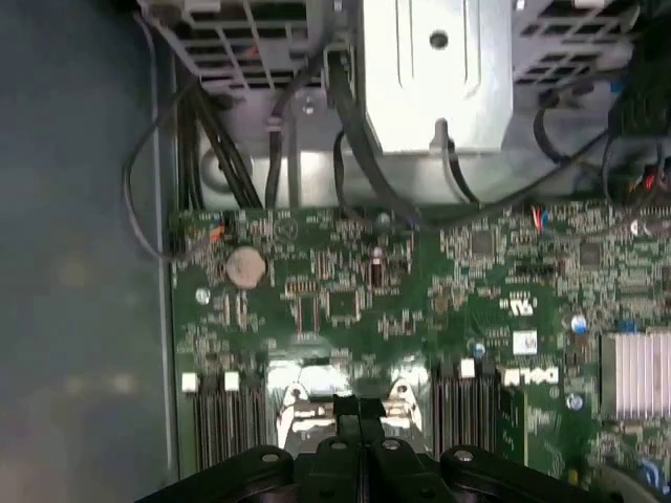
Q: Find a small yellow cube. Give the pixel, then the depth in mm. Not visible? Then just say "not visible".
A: not visible
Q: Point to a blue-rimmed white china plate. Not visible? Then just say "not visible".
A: not visible
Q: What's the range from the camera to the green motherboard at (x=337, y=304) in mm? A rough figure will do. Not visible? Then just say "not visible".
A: 218 millimeters.
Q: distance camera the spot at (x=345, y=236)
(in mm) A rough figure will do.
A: 217 millimeters.
